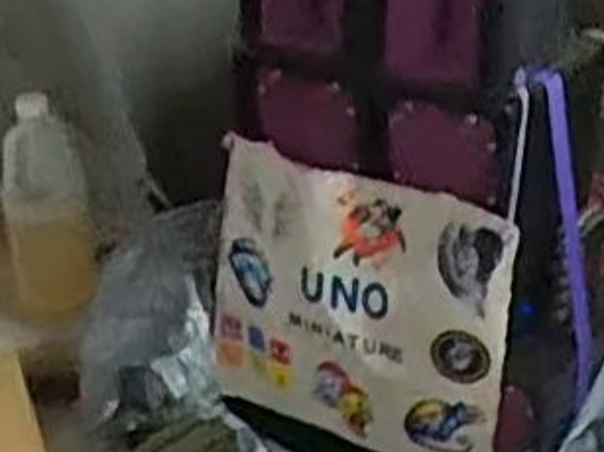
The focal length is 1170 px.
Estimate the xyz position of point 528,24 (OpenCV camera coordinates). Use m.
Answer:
(0.176, -0.157, 0.906)

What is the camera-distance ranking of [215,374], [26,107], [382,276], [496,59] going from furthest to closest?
[26,107]
[215,374]
[382,276]
[496,59]

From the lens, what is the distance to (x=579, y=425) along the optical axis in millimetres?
989

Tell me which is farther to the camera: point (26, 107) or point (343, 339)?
point (26, 107)

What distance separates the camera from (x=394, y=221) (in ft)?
3.133

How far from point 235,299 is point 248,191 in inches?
4.24

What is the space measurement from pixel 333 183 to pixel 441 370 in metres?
0.184

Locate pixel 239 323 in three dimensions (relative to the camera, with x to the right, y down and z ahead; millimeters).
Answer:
(-58, 91, 1101)

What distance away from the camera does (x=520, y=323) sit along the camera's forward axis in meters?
0.960

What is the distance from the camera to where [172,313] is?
105.3cm

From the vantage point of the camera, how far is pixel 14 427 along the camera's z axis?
1.204 meters

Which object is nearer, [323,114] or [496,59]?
[496,59]

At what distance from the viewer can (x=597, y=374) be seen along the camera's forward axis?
3.367ft

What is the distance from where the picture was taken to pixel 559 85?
926 millimetres

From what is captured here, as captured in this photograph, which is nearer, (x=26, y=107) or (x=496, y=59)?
(x=496, y=59)

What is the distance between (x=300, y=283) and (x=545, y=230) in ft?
0.728

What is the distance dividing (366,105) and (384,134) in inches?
1.12

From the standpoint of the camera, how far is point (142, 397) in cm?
117.5

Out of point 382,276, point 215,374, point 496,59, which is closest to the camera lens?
point 496,59

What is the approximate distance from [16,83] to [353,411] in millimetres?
550

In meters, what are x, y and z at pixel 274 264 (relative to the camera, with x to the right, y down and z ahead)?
(-0.024, 0.034, 1.034)

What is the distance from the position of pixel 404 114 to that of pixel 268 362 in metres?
0.287

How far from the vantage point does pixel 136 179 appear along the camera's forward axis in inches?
68.85
